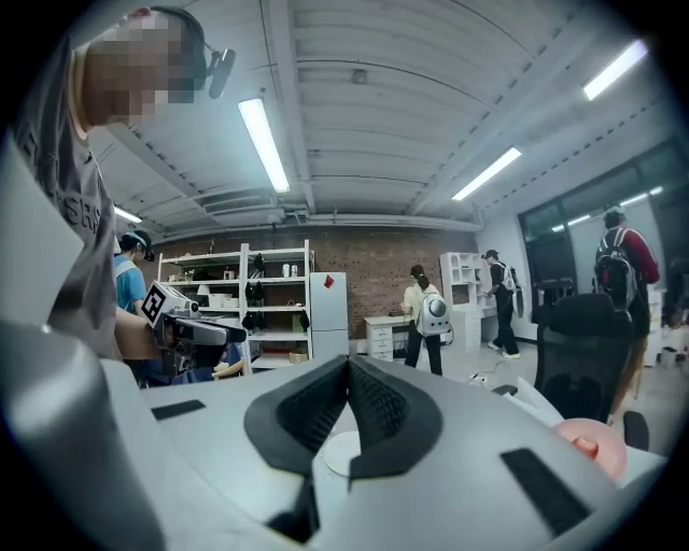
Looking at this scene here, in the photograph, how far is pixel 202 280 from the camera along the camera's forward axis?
2225 millimetres

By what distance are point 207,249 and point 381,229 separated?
3.698m

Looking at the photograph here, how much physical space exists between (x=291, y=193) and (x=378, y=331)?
262.9 centimetres

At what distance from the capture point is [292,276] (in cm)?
231.1

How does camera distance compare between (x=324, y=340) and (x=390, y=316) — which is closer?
(x=324, y=340)

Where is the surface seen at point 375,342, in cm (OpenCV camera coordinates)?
(39.7, 99.6, 234.8)

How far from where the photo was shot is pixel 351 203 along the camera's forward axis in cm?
297.3

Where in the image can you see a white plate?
[334,452]

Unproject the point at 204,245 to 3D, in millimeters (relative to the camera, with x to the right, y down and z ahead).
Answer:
(-3106, -669, 2778)

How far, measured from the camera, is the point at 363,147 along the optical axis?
1667 mm

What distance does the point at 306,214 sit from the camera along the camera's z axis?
2628mm

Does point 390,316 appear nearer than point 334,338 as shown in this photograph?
No

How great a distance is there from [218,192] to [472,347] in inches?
193.04

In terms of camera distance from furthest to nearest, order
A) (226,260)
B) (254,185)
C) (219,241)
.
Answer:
1. (219,241)
2. (226,260)
3. (254,185)

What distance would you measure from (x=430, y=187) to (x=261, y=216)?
2.870 m

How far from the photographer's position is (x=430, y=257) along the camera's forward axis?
3.215 metres

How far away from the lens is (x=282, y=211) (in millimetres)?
2462

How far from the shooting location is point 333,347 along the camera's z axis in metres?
2.229
